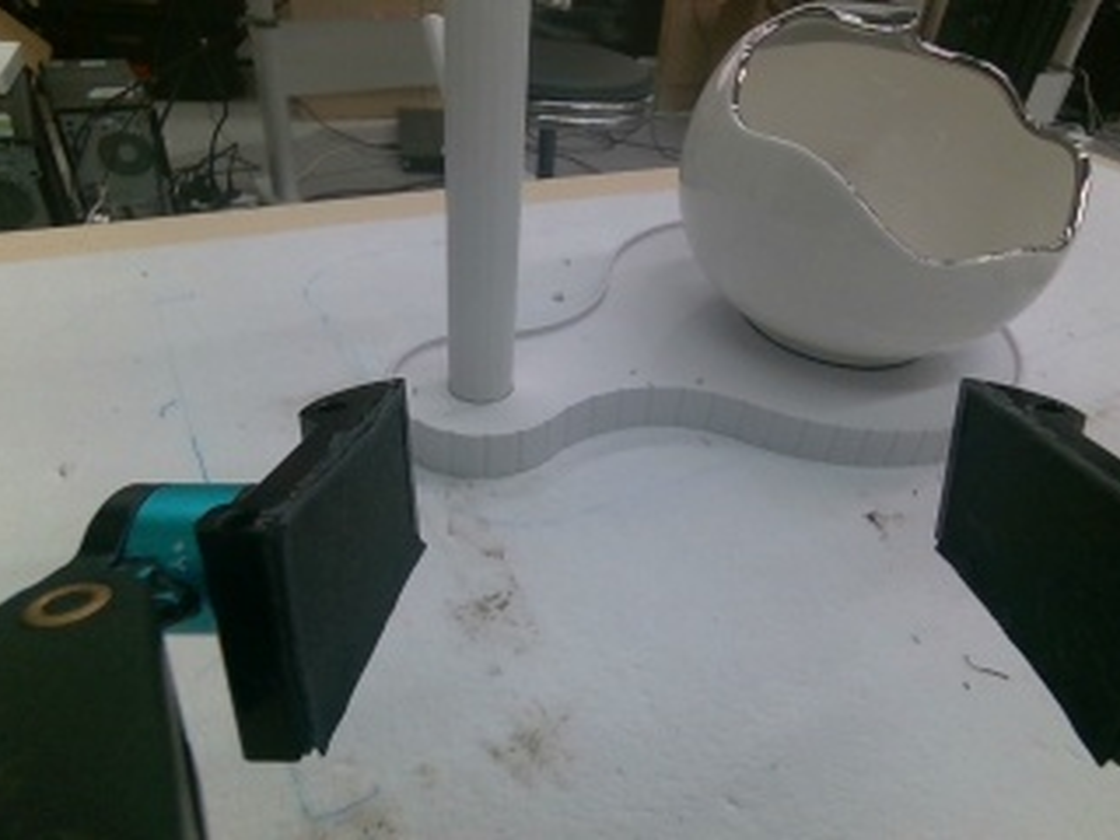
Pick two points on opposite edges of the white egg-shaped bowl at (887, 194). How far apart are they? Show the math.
True size ≈ 12.6 cm
Edge pixels: (709, 82), (1028, 303)
Apparent size = √((1028 − 709)² + (303 − 82)²) = 388 px
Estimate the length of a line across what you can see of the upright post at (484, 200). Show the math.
True size ≈ 1.9 cm
Edge pixels: (446, 199), (520, 202)
Apparent size = √((520 − 446)² + (202 − 199)²) = 74 px
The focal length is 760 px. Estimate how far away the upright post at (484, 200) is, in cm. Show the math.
Depth = focal length × true size / apparent size = 760 × 1.9 / 74 = 19.5 cm
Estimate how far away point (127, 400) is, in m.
0.233
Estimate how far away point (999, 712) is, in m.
0.183
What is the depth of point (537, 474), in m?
0.230
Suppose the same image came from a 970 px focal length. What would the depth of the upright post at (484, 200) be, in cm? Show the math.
Depth = focal length × true size / apparent size = 970 × 1.9 / 74 = 24.9 cm
